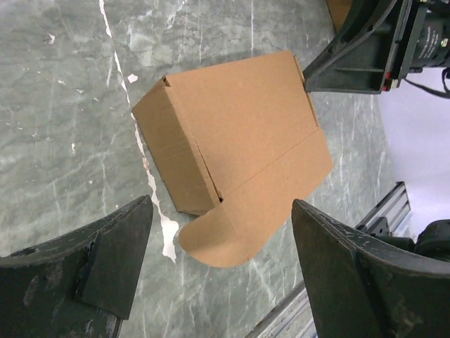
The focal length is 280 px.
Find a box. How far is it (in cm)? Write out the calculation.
Location: (235, 137)
Edges: (208, 67), (269, 238)
Size in the image = √((269 - 208)² + (238 - 67)²) = 182 px
Physical size ≈ 13.9 cm
Distance from the camera = focal length × physical size / size in the image = 280 × 13.9 / 182 = 21.4 cm
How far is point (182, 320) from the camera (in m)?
0.223
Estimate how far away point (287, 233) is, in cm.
33.2
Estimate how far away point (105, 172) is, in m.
0.196
